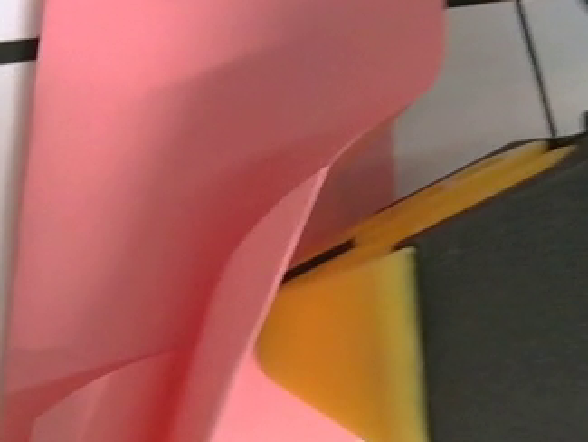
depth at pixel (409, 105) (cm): 19.1
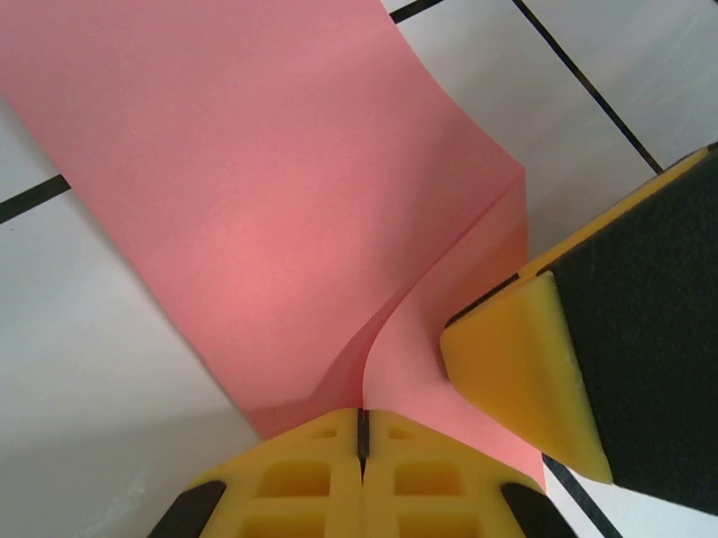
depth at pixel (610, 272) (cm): 6.3
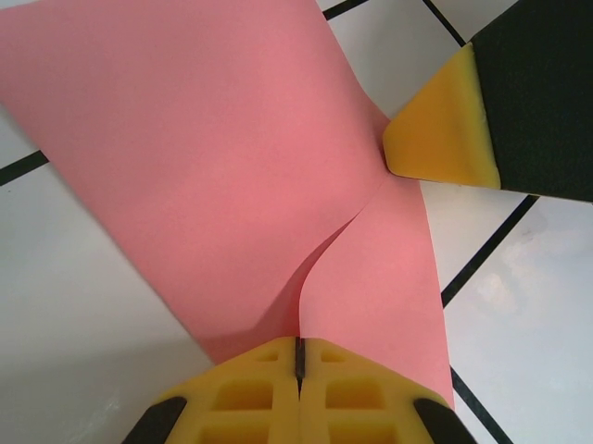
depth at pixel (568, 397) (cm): 11.8
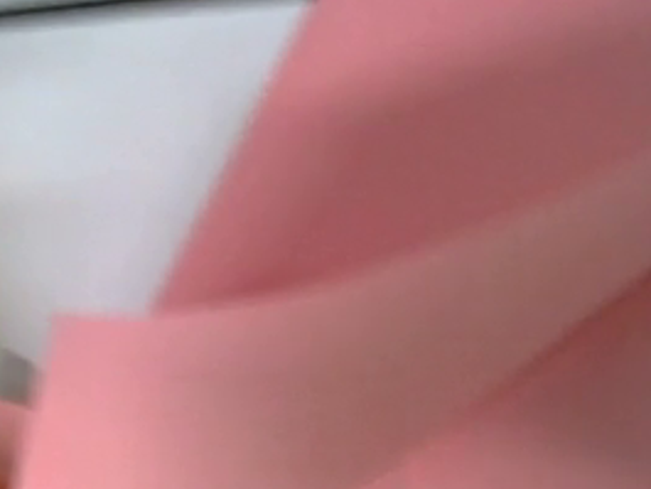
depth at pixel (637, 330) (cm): 11.7
